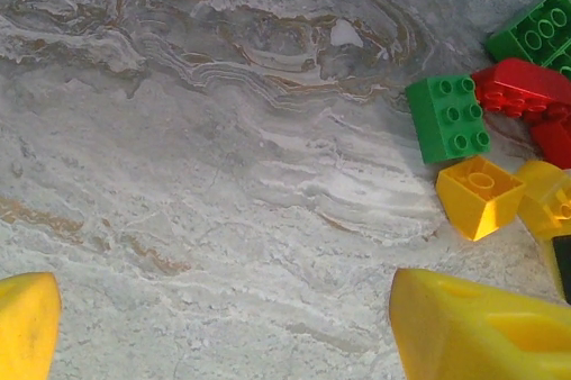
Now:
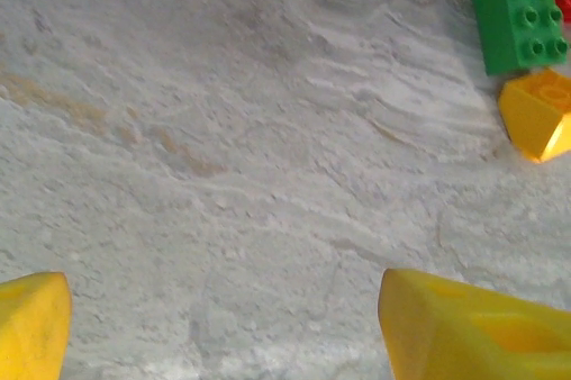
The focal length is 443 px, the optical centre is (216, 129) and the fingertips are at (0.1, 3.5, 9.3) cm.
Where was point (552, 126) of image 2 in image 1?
[480, 211]
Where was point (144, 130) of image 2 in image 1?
[117, 238]
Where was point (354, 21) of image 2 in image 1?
[301, 125]
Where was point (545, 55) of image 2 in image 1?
[470, 147]
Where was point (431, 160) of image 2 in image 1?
[376, 244]
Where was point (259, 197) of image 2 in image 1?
[220, 290]
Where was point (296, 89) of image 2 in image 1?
[250, 190]
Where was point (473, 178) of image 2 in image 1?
[416, 258]
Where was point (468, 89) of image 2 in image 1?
[407, 177]
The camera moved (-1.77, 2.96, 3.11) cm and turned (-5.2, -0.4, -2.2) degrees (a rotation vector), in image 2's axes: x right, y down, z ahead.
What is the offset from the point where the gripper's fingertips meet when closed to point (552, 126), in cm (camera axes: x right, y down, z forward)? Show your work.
Same point in image 1: (480, 211)
Lens distortion: small
Corrected for the turn = (480, 211) rotated by (5.2, 0.4, 2.2) degrees = (478, 180)
Shift in x = 478 - 552 = -74 px
Pixels from centre = 478 - 216 = 262 px
Depth = (focal length * move right - pixels from centre * move ahead) / shift = (443 * (-1.77) - 262 * 3.11) / (-74) = (-784.11 - 814.82) / (-74) = -1598.93 / (-74) = 21.6 cm
Right of the camera: about 16.6 cm
Down from the camera: about -0.1 cm
From the fingertips = (right, down, depth) - fingertips = (16.6, -0.1, 21.6) - (0.1, 3.5, 9.3) = (16.5, -3.6, 12.3) cm
Between the fingers? no
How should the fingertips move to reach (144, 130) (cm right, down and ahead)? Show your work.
Same point in image 1: (117, 238)
Lens distortion: small
Corrected for the turn = (117, 238) rotated by (5.2, 0.4, 2.2) degrees = (119, 192)
Shift in y = 192 - 130 = 62 px
Pixels from centre = 192 - 129 = 63 px
Depth = (focal length * move down - pixels from centre * move ahead) / shift = (443 * 2.96 - 63 * 3.11) / 62 = (1311.28 - 195.93) / 62 = 1115.35 / 62 = 18.0 cm
Right of the camera = (x - centre x) * depth / focal length = (144 - 216) * 18.0 / 443 = -2.9 cm
Down from the camera = (y - centre y) * depth / focal length = (130 - 129) * 18.0 / 443 = 0.0 cm
From the fingertips = (right, down, depth) - fingertips = (-2.9, 0.0, 18.0) - (0.1, 3.5, 9.3) = (-3.0, -3.5, 8.7) cm
Between the fingers? no
